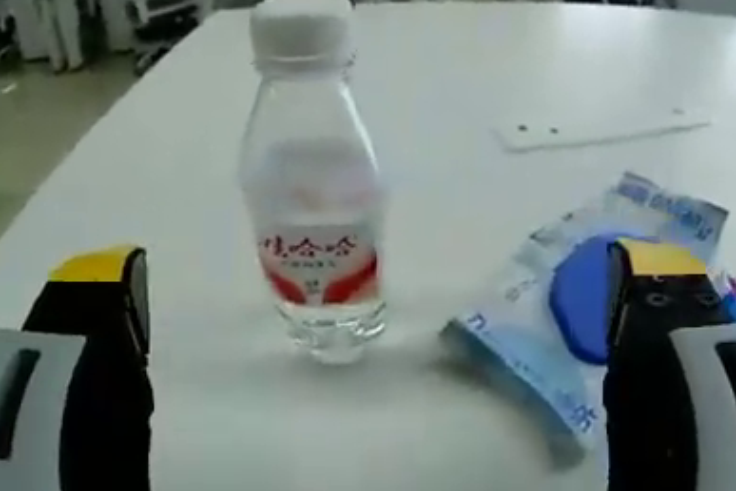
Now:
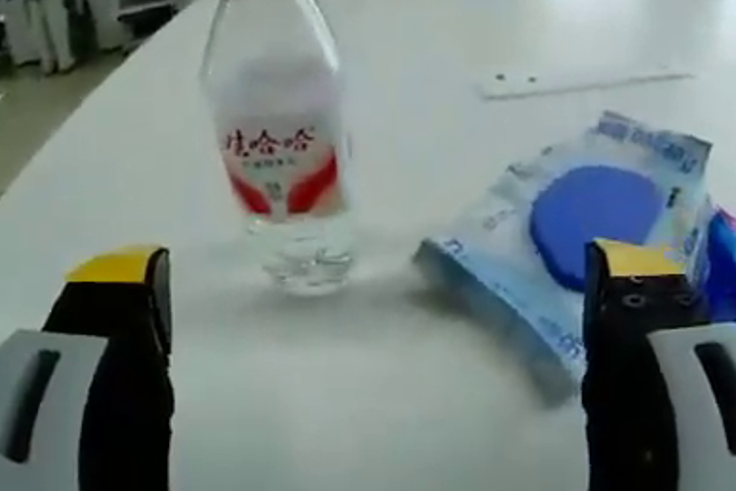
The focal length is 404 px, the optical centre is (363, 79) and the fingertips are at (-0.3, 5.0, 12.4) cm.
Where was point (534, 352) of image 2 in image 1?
[549, 423]
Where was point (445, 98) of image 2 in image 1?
[468, 148]
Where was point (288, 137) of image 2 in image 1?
[330, 244]
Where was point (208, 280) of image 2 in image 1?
[234, 341]
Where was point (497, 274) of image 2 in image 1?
[518, 349]
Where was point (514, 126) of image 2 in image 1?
[535, 181]
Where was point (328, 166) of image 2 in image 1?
[367, 267]
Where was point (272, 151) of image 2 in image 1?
[313, 255]
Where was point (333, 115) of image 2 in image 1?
[377, 221]
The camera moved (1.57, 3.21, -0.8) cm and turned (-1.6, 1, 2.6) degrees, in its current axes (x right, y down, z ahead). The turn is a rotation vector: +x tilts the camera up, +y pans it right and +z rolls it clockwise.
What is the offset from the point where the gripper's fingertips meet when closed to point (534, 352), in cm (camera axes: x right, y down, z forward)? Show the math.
Same point in image 1: (549, 423)
Lens distortion: too large to triangulate
Depth ≈ 13.2 cm
Right of the camera ≈ 7.3 cm
Down from the camera ≈ 11.6 cm
From the fingertips = (right, down, depth) - fingertips = (7.3, 11.6, 13.2) - (-0.3, 5.0, 12.4) = (7.6, 6.6, 0.8) cm
Between the fingers? no
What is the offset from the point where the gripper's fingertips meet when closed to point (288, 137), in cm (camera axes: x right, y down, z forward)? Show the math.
Same point in image 1: (330, 244)
Lens distortion: small
Without the rotation = (330, 244) rotated by (1.6, -1, -2.6) degrees = (330, 233)
Disparity in y = 233 - 137 = 96 px
Pixels from centre = 233 - 79 = 154 px
Depth = (focal length · move down - pixels from centre · move ahead) / disparity = (404 · 3.21 - 154 · (-0.8)) / 96 = (1296.84 - (-123.2)) / 96 = 1420.04 / 96 = 14.8 cm
Right of the camera = (x - centre x) · depth / focal length = (288 - 363) · 14.8 / 404 = -2.7 cm
Down from the camera = (y - centre y) · depth / focal length = (137 - 79) · 14.8 / 404 = 2.1 cm
From the fingertips = (right, down, depth) - fingertips = (-2.7, 2.1, 14.8) - (-0.3, 5.0, 12.4) = (-2.4, -2.9, 2.4) cm
Between the fingers? no
